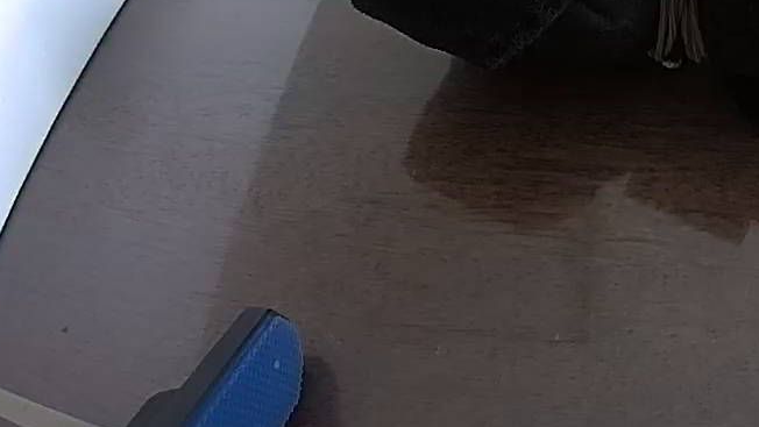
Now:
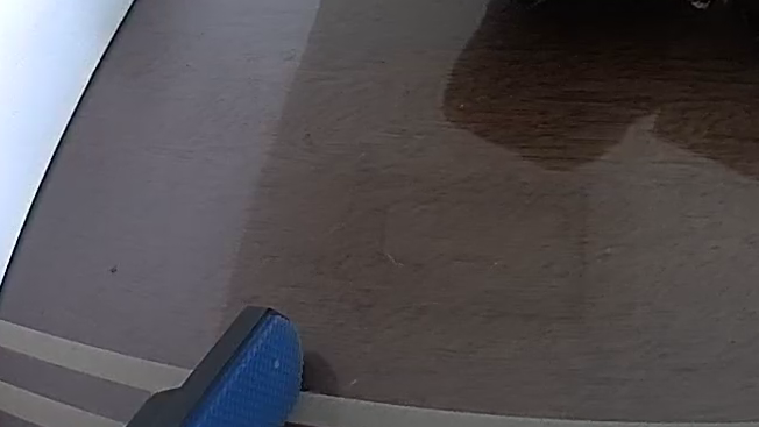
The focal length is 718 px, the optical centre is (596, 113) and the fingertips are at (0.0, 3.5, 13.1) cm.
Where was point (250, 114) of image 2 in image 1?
[204, 174]
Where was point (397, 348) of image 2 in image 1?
out of view
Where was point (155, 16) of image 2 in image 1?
[118, 63]
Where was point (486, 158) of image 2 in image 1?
[436, 232]
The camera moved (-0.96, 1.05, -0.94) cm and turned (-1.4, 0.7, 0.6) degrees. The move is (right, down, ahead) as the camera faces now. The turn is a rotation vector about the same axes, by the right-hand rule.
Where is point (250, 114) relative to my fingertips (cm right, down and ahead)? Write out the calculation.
Match in image 1: (204, 174)
Lens distortion: too large to triangulate
Depth by eye ≈ 15.1 cm
Right of the camera ≈ -7.9 cm
Down from the camera ≈ 0.0 cm
From the fingertips = (right, down, depth) - fingertips = (-7.9, 0.0, 15.1) - (0.0, 3.5, 13.1) = (-7.9, -3.5, 2.0) cm
Would closing now pinch that exact spot? no
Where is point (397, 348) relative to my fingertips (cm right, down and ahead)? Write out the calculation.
Match in image 1: out of view, so can't triangulate
Depth by eye ≈ 11.8 cm
Right of the camera ≈ -3.5 cm
Down from the camera ≈ 4.1 cm
From the fingertips = (right, down, depth) - fingertips = (-3.5, 4.1, 11.8) - (0.0, 3.5, 13.1) = (-3.5, 0.6, -1.3) cm
Would closing now pinch that exact spot? maybe
